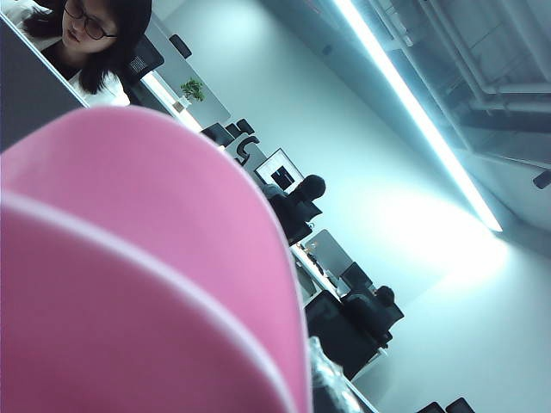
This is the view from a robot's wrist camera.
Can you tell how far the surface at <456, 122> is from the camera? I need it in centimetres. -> The surface at <456, 122> appears at a camera distance of 391 cm.
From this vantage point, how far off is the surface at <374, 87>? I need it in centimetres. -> Looking through the camera, the surface at <374, 87> is about 472 cm away.
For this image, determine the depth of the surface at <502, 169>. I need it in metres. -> The range from the camera to the surface at <502, 169> is 3.80 m.
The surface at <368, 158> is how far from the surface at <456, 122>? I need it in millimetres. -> The straight-line distance between the surface at <456, 122> and the surface at <368, 158> is 1077 mm.
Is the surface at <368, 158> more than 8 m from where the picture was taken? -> No
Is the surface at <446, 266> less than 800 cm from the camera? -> Yes
